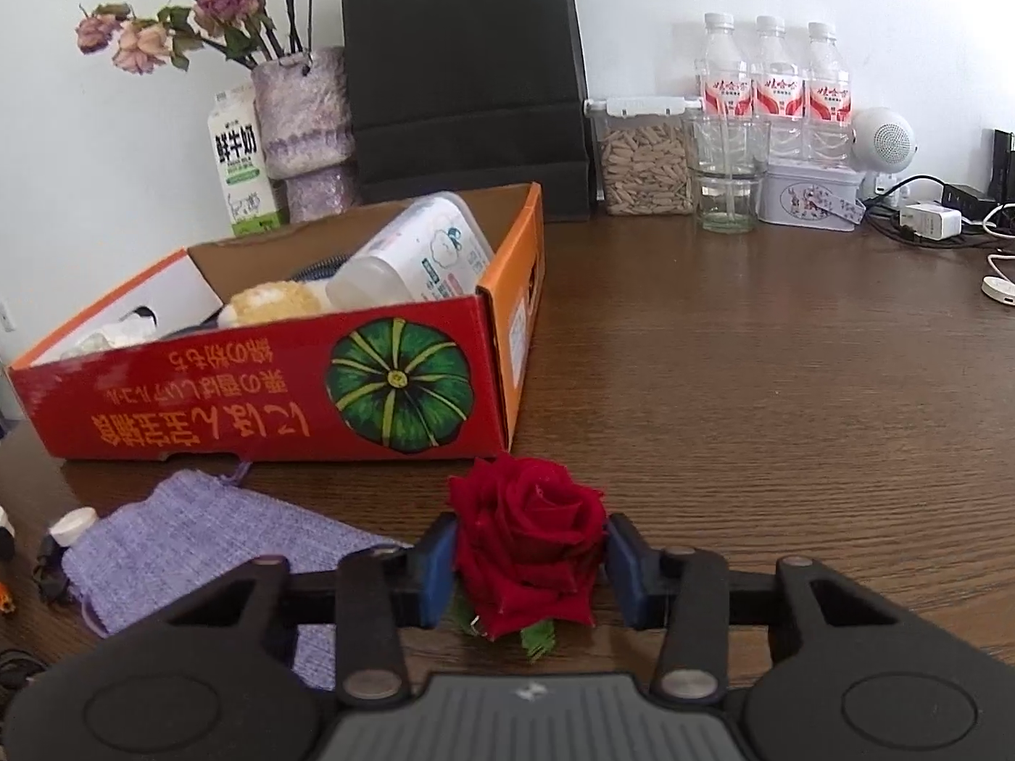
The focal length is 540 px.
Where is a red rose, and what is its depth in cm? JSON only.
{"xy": [530, 543], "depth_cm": 12.3}
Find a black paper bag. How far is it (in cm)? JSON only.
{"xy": [465, 62], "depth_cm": 47.9}
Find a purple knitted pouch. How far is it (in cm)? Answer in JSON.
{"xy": [196, 527], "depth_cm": 19.4}
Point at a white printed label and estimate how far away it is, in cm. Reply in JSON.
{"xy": [776, 92], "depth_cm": 48.3}
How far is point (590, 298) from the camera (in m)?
0.36
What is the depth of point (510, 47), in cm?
45.9
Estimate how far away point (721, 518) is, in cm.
18.4
